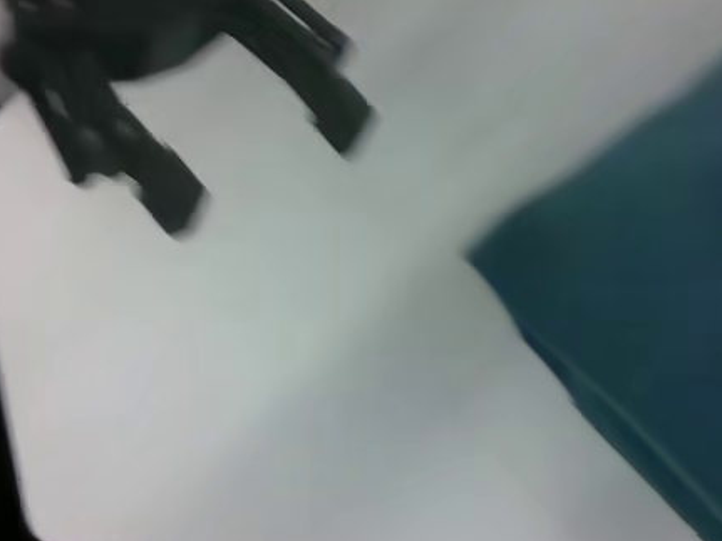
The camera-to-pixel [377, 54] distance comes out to 53.3 cm.
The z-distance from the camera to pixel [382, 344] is 41.1 cm.
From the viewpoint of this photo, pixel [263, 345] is 45.0 cm away.
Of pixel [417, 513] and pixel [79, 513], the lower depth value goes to pixel [417, 513].
